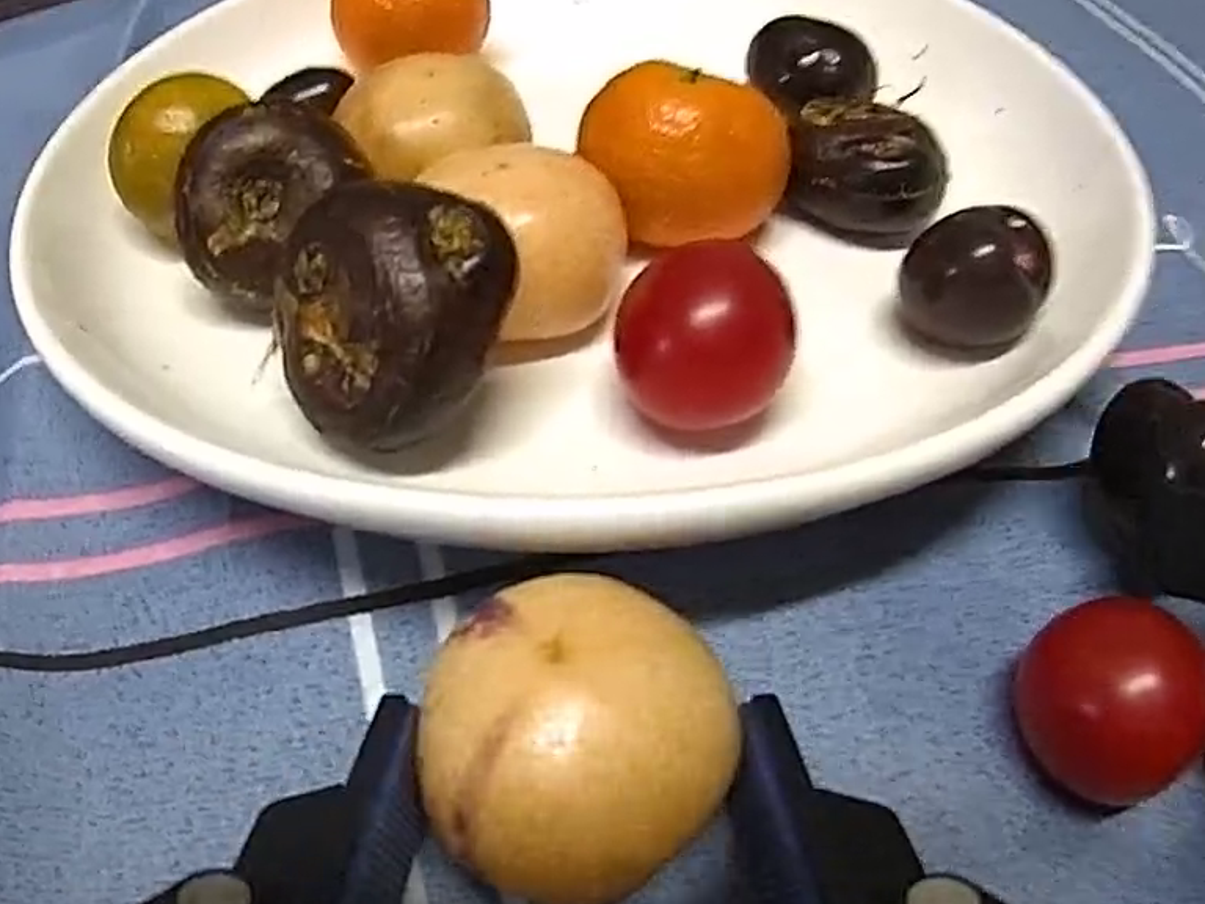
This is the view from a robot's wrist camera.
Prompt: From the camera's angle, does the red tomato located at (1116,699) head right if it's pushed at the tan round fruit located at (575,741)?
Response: no

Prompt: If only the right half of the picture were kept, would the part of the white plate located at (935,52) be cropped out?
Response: no

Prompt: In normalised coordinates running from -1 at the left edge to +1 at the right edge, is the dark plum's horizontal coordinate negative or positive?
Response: positive

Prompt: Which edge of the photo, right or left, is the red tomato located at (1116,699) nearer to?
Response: right

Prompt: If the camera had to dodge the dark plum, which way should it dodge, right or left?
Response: left

